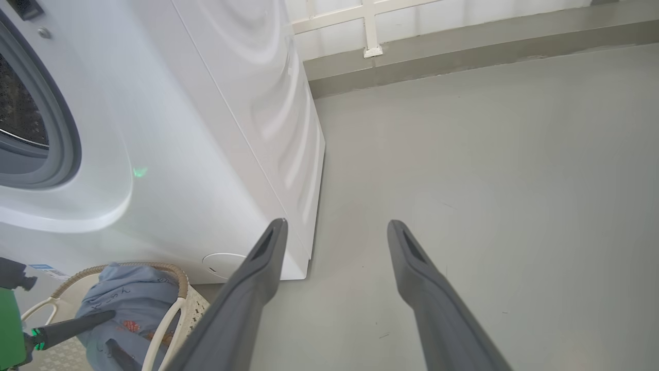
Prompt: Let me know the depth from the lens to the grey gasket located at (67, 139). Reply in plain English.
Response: The depth of the grey gasket located at (67, 139) is 259 millimetres.

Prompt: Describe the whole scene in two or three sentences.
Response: A white front-loading machine with a round door stands on a plain grey floor, with a cream basket holding blue fabric in front of it. Two dark grey gripper fingers reach in from the bottom edge, and a green and black device is at the lower left by the basket. A white railing and a low grey ledge run along the back.

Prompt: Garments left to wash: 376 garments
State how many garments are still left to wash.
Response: 376 garments

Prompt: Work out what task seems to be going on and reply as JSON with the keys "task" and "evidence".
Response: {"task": "handling laundry", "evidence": "black gripper-like jaws reach into a basket of blue fabric beside a front-loading machine"}

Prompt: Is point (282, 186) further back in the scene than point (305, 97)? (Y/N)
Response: N

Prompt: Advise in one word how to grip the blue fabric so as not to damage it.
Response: Gently

